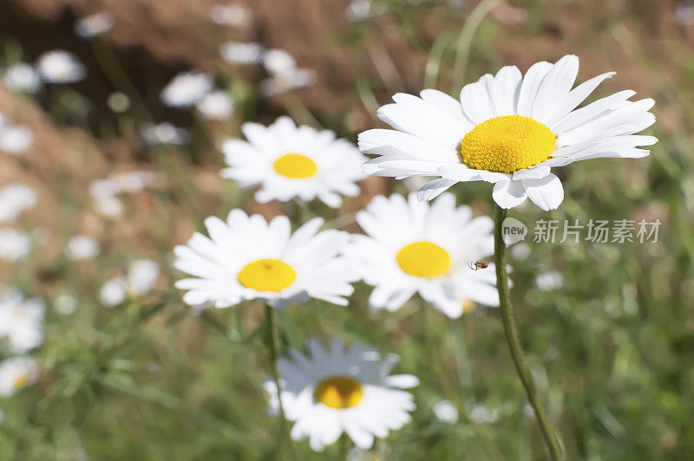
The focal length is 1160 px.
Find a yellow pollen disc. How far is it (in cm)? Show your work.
Location: (507, 144)
Endpoints: (461, 150), (555, 138)
Apparent span = sqrt((555 - 461)^2 + (150 - 138)^2) = 95 px
Real span ≈ 1.6 cm
Depth = focal length * real span / apparent span = 1160 * 1.6 / 95 = 19.5 cm
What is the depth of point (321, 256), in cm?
23.4
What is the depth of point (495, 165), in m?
0.191
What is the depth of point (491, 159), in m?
0.192
